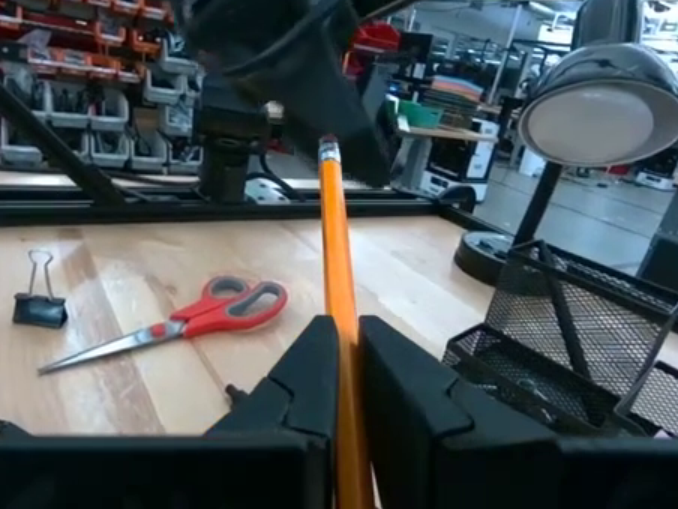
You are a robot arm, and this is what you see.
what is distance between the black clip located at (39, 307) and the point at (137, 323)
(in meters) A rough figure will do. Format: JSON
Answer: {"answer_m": 0.07}
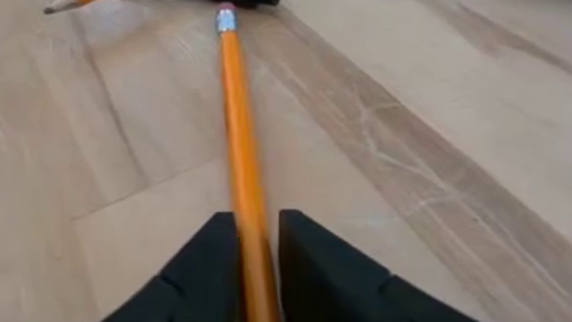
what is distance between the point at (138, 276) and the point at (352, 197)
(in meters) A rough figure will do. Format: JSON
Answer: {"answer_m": 0.04}
